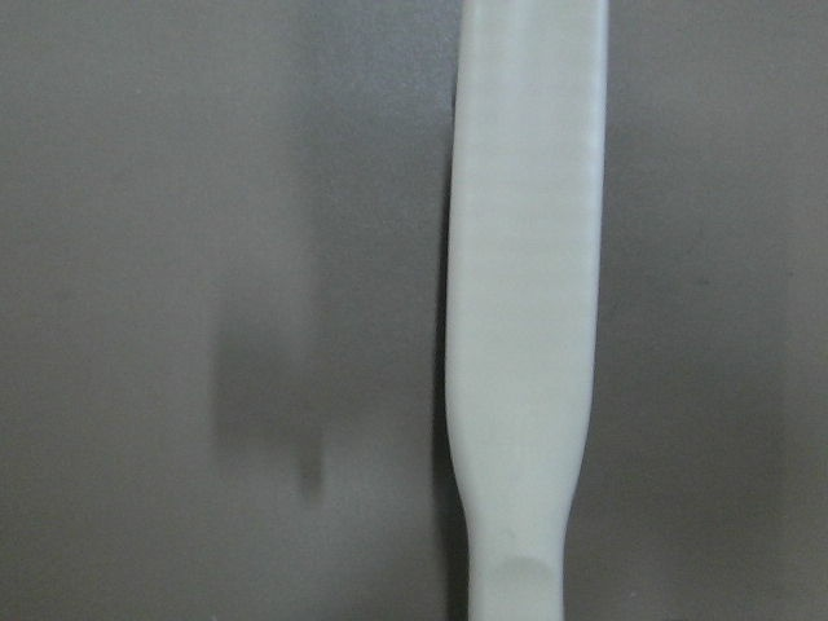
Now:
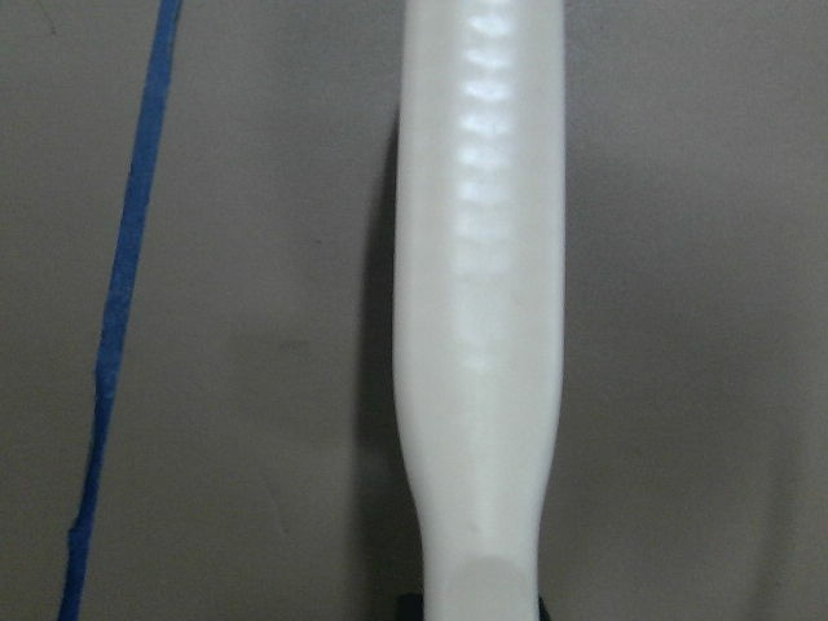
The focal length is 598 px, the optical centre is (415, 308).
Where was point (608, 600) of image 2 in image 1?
[294, 568]
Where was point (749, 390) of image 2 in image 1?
[420, 323]
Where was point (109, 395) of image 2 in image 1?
out of view
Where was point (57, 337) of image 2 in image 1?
out of view
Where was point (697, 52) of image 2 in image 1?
out of view
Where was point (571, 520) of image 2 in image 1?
[245, 485]
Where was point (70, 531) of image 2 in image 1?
out of view
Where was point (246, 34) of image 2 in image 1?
out of view
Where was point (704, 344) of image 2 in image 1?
[366, 279]
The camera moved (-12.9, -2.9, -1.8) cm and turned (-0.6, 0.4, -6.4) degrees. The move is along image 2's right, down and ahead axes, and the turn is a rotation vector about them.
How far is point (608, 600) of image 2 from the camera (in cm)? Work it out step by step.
Same point in image 1: (294, 568)
Lens distortion: small
Without the rotation = (294, 568) rotated by (0.6, -0.4, 6.4) degrees = (262, 546)
Shift in x = 262 - 608 = -346 px
Pixels from centre = 262 - 415 = -153 px
Depth = (focal length × move right - pixels from centre × move ahead) / shift = (598 × (-12.9) - (-153) × (-1.8)) / (-346) = (-7714.2 - 275.4) / (-346) = -7989.6 / (-346) = 23.1 cm
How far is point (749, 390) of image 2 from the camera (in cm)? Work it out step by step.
Same point in image 1: (420, 323)
Lens distortion: small
Without the rotation = (420, 323) rotated by (0.6, -0.4, 6.4) degrees = (414, 317)
Shift in x = 414 - 749 = -335 px
Pixels from centre = 414 - 415 = -1 px
Depth = (focal length × move right - pixels from centre × move ahead) / shift = (598 × (-12.9) - (-1) × (-1.8)) / (-335) = (-7714.2 - 1.8) / (-335) = -7716 / (-335) = 23.0 cm
